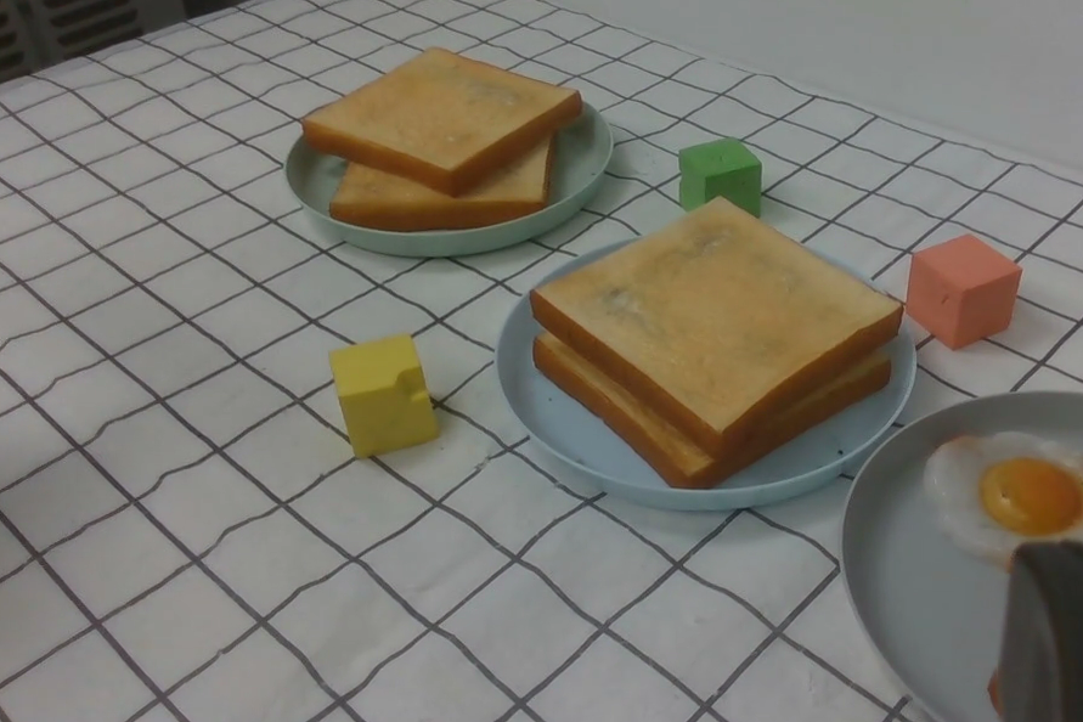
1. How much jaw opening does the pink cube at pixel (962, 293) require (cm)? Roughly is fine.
5 cm or so.
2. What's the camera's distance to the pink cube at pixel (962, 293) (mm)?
It's roughly 500 mm from the lens.
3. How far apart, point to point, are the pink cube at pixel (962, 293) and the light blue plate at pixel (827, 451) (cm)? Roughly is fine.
Straight line: 10 cm.
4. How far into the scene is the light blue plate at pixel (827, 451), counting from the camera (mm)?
The light blue plate at pixel (827, 451) sits about 465 mm away.
